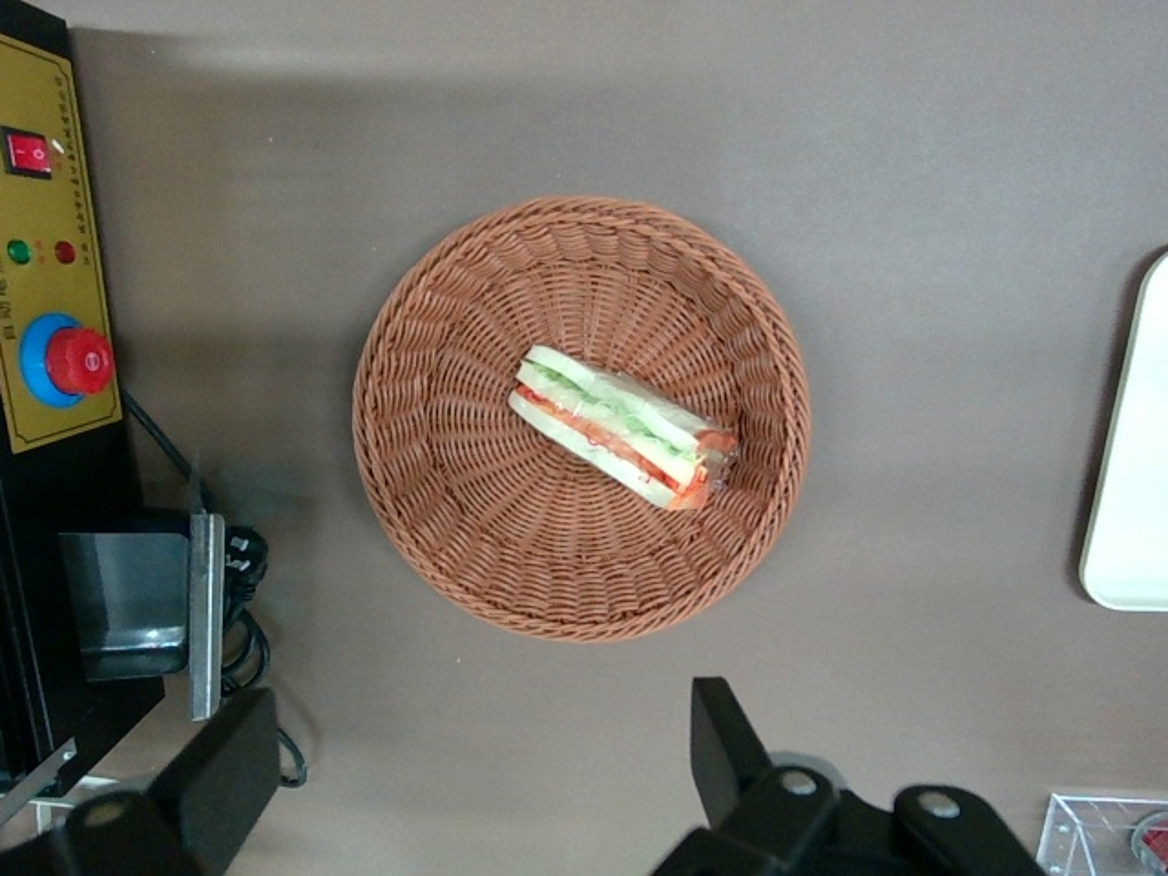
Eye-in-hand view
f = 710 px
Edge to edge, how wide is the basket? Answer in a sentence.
The basket is approximately 29.0cm in width.
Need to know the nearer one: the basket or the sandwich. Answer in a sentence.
Of the sandwich and the basket, the one nearer the lens is the sandwich.
